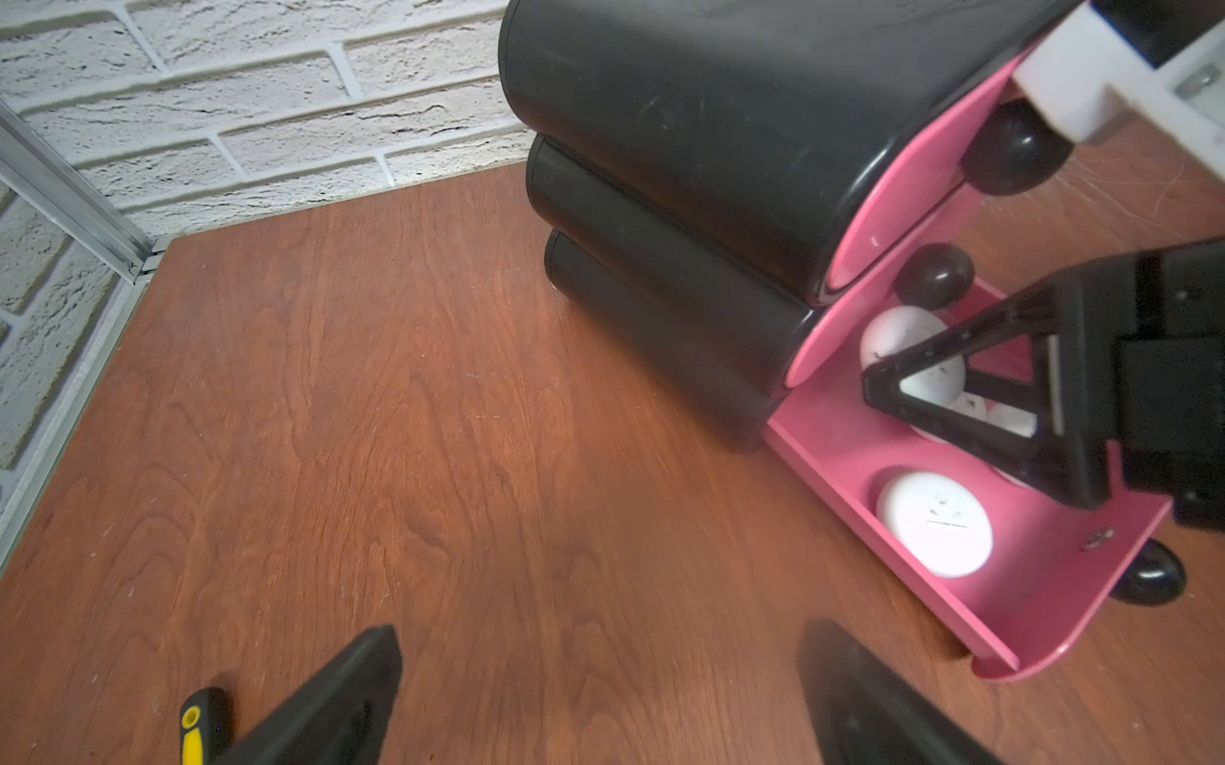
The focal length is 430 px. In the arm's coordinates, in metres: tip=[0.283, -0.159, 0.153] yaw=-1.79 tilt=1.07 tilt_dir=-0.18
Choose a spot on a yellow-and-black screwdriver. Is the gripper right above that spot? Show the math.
Yellow-and-black screwdriver: at (196, 721)
Where the gripper would land: (626, 675)
Offset right in the picture ≈ -0.205 m
Offset up in the picture ≈ -0.016 m
Picture right, in the arm's axes = (cos(yaw), sin(yaw)) = (cos(-1.79), sin(-1.79)) = (-0.217, -0.976)
Picture up, in the arm's axes = (-sin(yaw), cos(yaw)) = (0.976, -0.217)
Move = offset right * picture right + offset up * picture up = -0.205 * (-0.217, -0.976) + (-0.016) * (0.976, -0.217) = (0.029, 0.204) m
Goal = tip + move = (0.283, -0.159) + (0.029, 0.204) = (0.312, 0.045) m
Distance to move = sqrt(0.029^2 + 0.204^2) = 0.206 m
Lined up (within 0.02 m)? 0.206 >= 0.02, so no
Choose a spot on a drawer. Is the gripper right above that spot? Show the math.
Drawer: at (663, 164)
Where the gripper would land: (626, 675)
Offset right in the picture ≈ 0.025 m
Offset up in the picture ≈ 0.151 m
Picture right, in the arm's axes = (cos(yaw), sin(yaw)) = (cos(-1.79), sin(-1.79)) = (-0.217, -0.976)
Picture up, in the arm's axes = (-sin(yaw), cos(yaw)) = (0.976, -0.217)
Move = offset right * picture right + offset up * picture up = 0.025 * (-0.217, -0.976) + 0.151 * (0.976, -0.217) = (0.142, -0.057) m
Goal = tip + move = (0.283, -0.159) + (0.142, -0.057) = (0.425, -0.216) m
Distance to move = sqrt(0.142^2 + (-0.057)^2) = 0.153 m
Lined up (within 0.02 m)? 0.153 >= 0.02, so no
